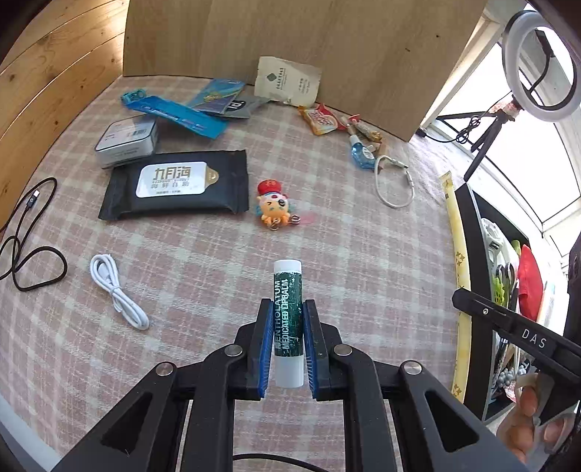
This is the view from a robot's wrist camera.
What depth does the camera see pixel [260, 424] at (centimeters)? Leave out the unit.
13.5
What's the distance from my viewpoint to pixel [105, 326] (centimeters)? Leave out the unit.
13.3
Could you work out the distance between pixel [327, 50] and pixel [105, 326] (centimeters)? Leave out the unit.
42.7
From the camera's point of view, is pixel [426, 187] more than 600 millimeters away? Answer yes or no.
No.
